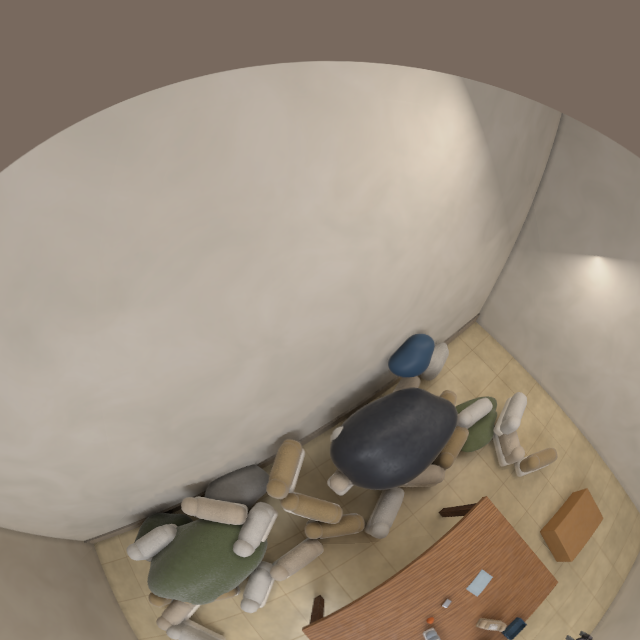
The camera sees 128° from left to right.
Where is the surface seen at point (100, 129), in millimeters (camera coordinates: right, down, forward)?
(-379, -329, 311)

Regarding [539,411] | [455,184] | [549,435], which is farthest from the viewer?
[539,411]

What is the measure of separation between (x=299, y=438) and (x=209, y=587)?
1.30m

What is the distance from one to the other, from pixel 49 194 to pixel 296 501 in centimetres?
184.1

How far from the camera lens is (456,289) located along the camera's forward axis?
180.7 centimetres

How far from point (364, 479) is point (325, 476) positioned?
1.916 feet

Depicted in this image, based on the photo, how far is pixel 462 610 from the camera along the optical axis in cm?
79.8

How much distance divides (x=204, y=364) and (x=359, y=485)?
1.28m

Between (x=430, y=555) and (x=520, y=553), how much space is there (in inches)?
23.12

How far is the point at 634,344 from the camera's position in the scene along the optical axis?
1243 mm

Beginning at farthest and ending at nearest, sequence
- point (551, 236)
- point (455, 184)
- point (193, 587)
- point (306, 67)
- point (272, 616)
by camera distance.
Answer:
point (551, 236) → point (272, 616) → point (193, 587) → point (455, 184) → point (306, 67)

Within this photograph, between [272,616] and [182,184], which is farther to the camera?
[272,616]

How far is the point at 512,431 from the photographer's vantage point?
1769 millimetres

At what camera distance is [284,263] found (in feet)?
2.62

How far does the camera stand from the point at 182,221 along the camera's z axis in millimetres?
540

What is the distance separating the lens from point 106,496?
3.505ft

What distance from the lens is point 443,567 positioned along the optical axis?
99.1cm

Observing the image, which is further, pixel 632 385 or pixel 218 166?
pixel 632 385

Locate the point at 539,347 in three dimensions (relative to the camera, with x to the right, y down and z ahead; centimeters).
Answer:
(212.8, 26.7, 219.4)

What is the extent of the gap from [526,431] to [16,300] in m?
3.27

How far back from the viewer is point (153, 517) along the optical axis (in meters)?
1.51

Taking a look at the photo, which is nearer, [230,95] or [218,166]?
[230,95]

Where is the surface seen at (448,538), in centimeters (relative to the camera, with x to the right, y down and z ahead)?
(68.0, 115.7, 109.4)
